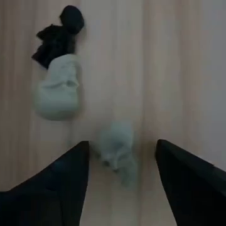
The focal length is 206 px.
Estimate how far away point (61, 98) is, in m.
0.11
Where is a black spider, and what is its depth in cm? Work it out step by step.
Pixel: (60, 34)
Edge pixels: (36, 60), (82, 17)
Size in pixels = √((82 - 36)² + (60 - 17)²) = 63 px
Real size ≈ 3.3 cm
Depth = focal length · real size / size in pixels = 206 · 3.3 / 63 = 10.8 cm
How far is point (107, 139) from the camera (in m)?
0.11
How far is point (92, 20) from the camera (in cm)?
11.5
